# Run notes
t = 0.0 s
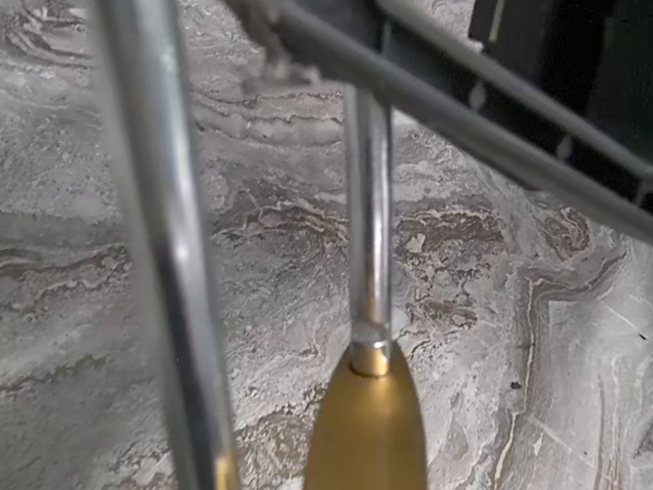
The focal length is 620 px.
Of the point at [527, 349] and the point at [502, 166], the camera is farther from the point at [527, 349].
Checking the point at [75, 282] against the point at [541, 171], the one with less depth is the point at [541, 171].
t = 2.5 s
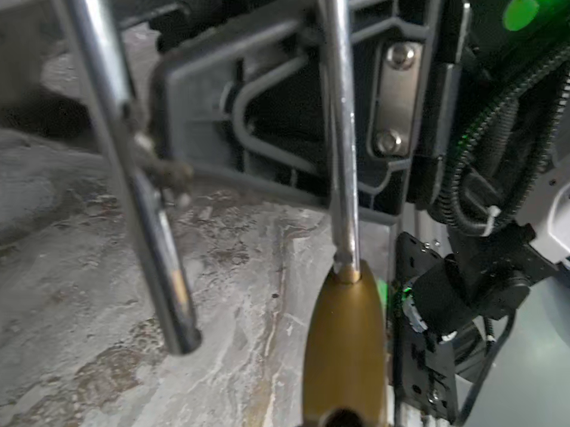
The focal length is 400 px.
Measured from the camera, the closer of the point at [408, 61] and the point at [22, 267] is the point at [408, 61].
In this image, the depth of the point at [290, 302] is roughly 0.337 m.
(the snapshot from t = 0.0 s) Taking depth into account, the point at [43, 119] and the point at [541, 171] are 0.260 m apart.
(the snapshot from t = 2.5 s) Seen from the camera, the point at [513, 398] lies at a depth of 0.404 m.
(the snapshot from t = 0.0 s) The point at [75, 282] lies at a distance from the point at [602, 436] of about 0.249 m.
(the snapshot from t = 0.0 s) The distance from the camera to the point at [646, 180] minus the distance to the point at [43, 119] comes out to -0.201 m.
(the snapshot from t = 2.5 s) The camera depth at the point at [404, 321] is 0.373 m.
